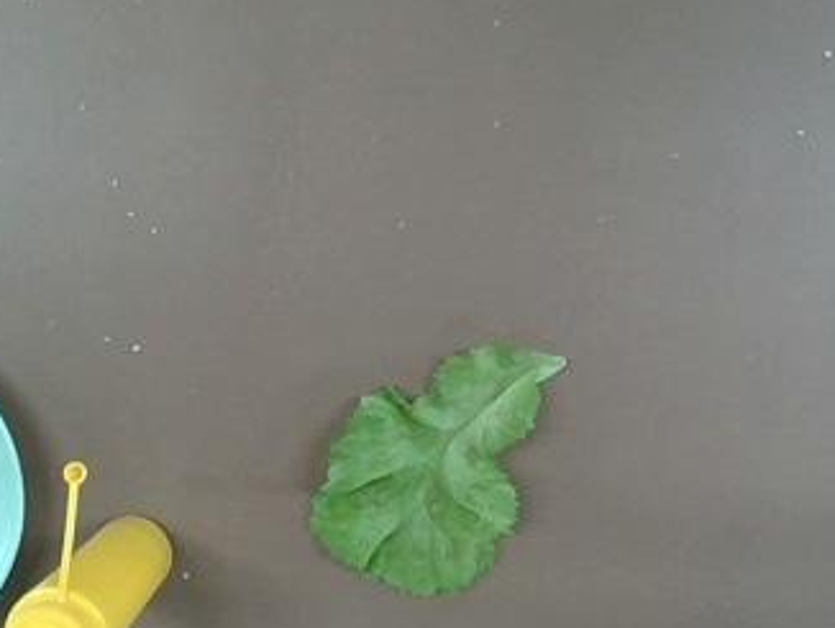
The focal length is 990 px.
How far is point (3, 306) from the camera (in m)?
0.57
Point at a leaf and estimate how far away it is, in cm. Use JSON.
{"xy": [413, 503], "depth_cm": 57.3}
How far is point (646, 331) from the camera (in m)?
0.57
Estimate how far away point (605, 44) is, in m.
0.56
